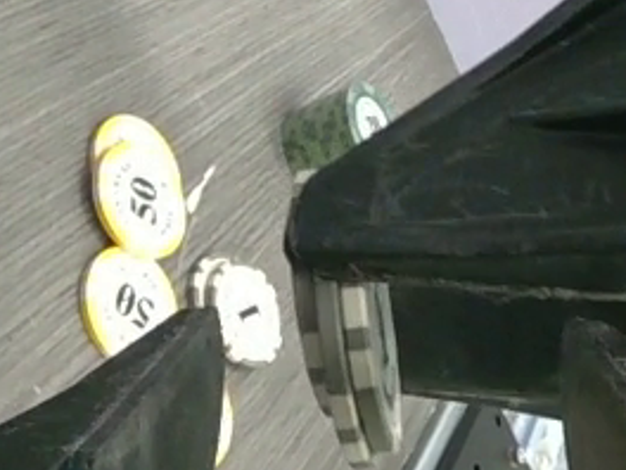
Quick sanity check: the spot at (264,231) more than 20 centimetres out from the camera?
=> yes
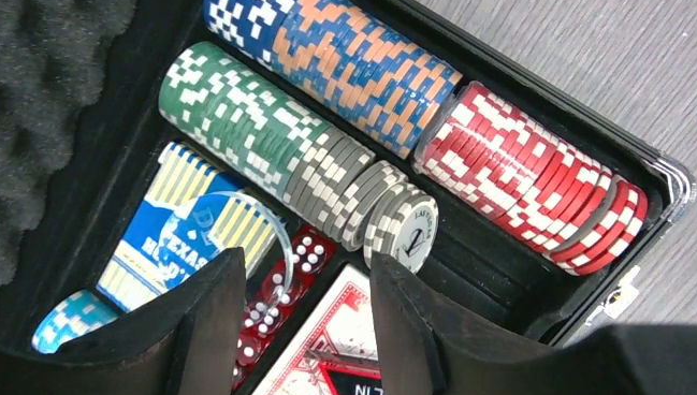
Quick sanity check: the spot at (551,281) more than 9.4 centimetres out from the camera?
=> yes
